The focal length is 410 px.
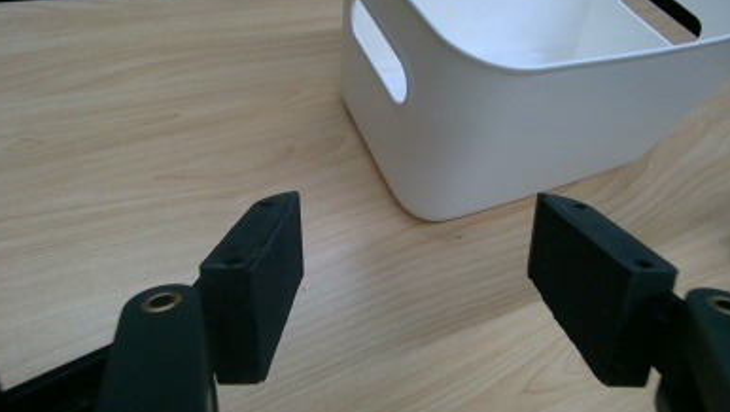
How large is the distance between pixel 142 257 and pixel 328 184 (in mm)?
131

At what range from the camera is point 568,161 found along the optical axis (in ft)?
0.924

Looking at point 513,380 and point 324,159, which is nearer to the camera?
point 513,380

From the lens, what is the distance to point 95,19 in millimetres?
372

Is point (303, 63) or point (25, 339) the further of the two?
point (303, 63)

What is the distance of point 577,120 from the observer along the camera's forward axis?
0.749 feet

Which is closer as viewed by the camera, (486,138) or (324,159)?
(486,138)

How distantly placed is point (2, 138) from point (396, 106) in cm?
27.7

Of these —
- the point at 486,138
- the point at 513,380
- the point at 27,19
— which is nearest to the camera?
the point at 486,138

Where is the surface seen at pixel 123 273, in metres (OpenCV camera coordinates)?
(-0.146, 0.041, 0.251)

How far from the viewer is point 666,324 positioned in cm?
6.8

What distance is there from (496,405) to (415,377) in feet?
0.164

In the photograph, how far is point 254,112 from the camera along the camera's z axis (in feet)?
1.106

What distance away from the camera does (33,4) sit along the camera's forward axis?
37.1 centimetres

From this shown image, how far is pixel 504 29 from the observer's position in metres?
0.391

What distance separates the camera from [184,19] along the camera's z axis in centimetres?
39.0

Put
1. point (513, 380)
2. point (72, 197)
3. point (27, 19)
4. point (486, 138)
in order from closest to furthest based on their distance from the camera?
point (486, 138) < point (513, 380) < point (72, 197) < point (27, 19)

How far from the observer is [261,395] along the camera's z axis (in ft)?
0.739

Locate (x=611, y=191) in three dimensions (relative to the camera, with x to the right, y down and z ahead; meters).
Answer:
(0.211, -0.012, 0.342)

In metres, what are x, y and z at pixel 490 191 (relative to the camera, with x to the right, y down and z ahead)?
(0.085, -0.010, 0.275)

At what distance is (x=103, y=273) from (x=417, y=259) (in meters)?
0.196

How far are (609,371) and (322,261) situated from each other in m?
0.211

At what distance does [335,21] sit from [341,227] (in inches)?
9.69
